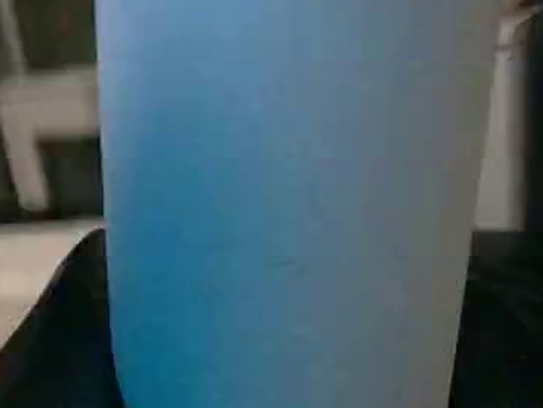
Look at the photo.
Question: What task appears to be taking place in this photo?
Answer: An object appears to be held or positioned very close to the camera, but the specific task cannot be determined.

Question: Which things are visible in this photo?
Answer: A large smooth blue-grey object, dark shapes along the lower edges, and blurred pale shapes against a dark background are visible.

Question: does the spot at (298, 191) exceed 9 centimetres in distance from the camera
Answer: nope

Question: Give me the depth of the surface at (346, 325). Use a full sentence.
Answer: Looking through the camera, the surface at (346, 325) is about 6.3 centimetres away.

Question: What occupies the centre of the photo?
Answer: It is a smooth, plain object of uncertain identity that shades from blue on its left side to grey on its right.

